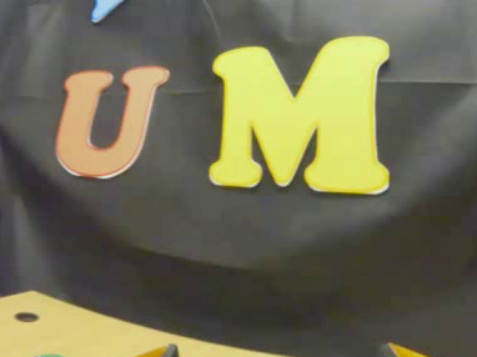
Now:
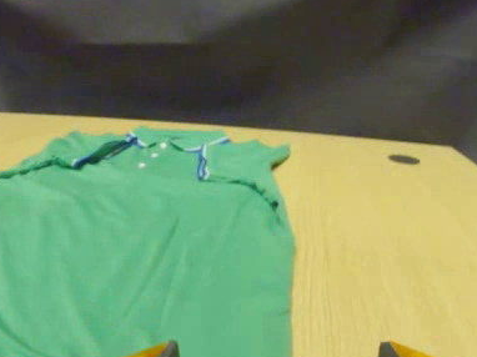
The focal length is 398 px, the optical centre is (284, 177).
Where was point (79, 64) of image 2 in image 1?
[131, 264]
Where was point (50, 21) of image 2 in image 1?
[99, 214]
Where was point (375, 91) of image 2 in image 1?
[454, 320]
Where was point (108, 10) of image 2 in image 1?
[159, 213]
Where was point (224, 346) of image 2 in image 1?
out of view
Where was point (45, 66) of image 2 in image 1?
[96, 258]
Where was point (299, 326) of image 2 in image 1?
out of view
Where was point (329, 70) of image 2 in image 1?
[404, 300]
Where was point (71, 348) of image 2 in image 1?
out of view
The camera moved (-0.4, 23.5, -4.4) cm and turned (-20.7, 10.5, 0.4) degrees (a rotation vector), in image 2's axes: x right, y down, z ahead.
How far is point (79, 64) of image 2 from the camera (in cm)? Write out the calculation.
Match in image 1: (131, 264)
Lens distortion: too large to triangulate
Depth ≈ 81.5 cm
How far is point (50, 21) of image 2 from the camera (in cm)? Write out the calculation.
Match in image 1: (99, 214)
Lens distortion: too large to triangulate
Depth ≈ 77.4 cm
